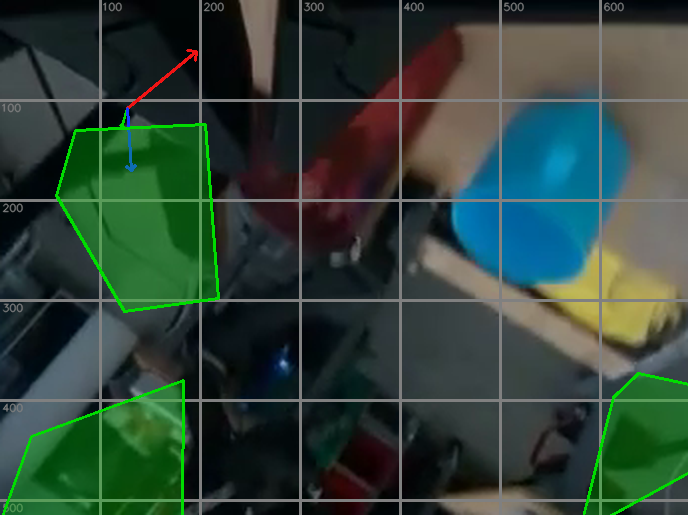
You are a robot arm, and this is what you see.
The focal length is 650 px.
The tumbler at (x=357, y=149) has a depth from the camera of thirty-seven centimetres.
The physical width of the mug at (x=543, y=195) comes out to eight centimetres.
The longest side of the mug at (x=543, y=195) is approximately twelve centimetres.
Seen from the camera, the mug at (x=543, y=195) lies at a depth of thirty-six centimetres.
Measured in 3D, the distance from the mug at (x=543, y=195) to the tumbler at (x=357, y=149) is eleven centimetres.
